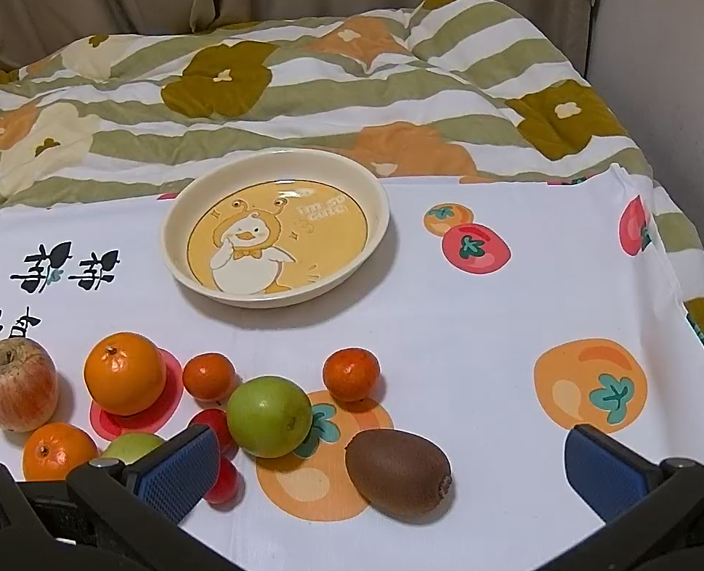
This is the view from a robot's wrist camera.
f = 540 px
1. the spot at pixel 59,1 further than 50 cm from cam
Return a boolean.
True
2. How far does the camera sit from the plate @ 176,247 in centimetres?
45.7
3. How far away from the viewer does the spot at pixel 557,103 sit in centimetres?
92.9
4. I'd like to know how much farther the spot at pixel 304,11 is than the spot at pixel 166,544 from where the camera is. (in centimetres)
129.4
5. Find which of the spot at pixel 171,17 and the spot at pixel 650,379 lies farther from the camera.
spot at pixel 171,17
